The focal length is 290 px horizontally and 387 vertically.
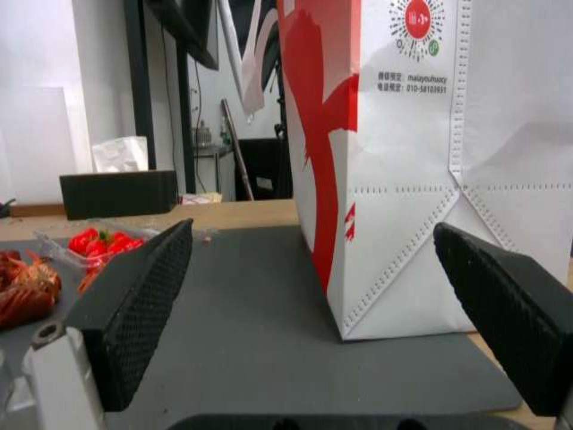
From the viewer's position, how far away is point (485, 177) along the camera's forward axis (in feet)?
0.725

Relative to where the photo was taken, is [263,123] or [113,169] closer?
[113,169]

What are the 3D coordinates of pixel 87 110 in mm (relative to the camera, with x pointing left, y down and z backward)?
(516, -204, -746)

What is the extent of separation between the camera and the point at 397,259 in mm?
227

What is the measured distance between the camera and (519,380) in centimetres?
8.2

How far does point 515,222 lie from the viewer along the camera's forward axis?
224mm

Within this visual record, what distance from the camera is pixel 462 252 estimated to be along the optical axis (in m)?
0.104

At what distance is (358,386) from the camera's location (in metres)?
0.199

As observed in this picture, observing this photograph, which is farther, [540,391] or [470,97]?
[470,97]

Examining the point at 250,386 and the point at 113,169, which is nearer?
the point at 250,386

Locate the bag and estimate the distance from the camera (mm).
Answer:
(418,178), 219 mm

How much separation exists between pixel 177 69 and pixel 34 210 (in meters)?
0.710

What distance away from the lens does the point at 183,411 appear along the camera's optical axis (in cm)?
19.3

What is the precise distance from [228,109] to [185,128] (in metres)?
1.305

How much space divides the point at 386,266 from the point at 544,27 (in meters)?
0.171

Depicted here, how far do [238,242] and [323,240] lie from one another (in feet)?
0.775

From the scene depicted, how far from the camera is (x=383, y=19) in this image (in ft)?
0.668

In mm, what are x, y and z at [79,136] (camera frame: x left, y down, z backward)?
(523, -150, -726)
